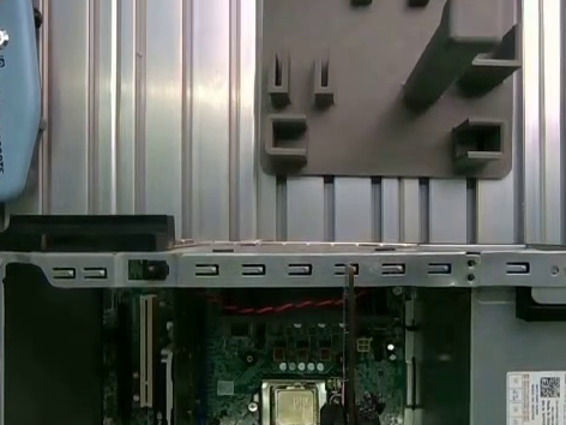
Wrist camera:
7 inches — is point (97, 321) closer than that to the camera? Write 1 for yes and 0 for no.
0

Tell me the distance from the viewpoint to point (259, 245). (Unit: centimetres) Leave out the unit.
34.8

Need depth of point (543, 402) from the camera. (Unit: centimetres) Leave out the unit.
22.5

